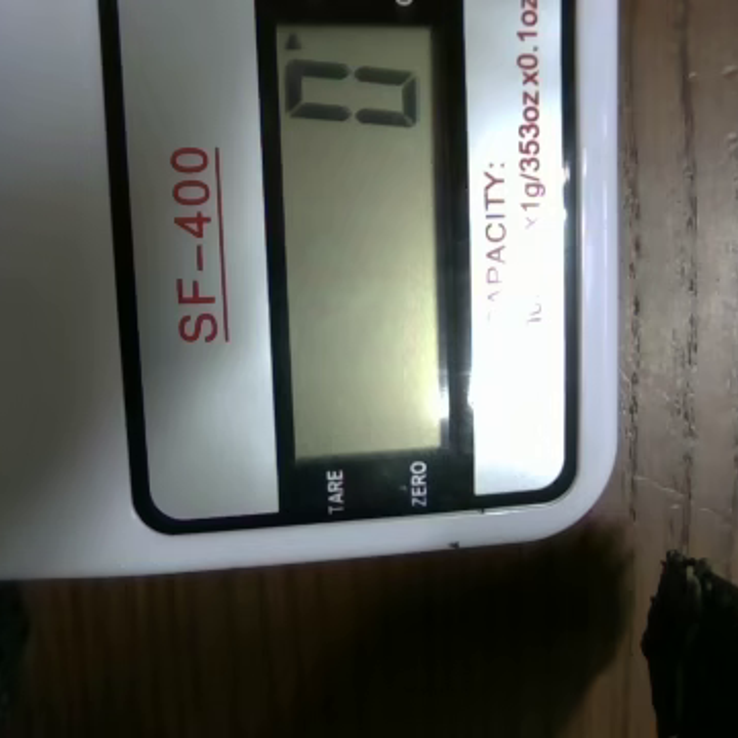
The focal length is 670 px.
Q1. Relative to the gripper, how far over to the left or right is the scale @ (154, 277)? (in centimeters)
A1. Best guess: 2.2 cm left.

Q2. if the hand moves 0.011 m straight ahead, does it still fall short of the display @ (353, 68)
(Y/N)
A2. Y

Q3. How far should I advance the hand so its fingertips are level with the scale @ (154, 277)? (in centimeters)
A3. Roughly 0.8 cm.

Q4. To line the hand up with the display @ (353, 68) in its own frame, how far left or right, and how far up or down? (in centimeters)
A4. It's 0.2 cm right and 7.0 cm up in the gripper's frame.

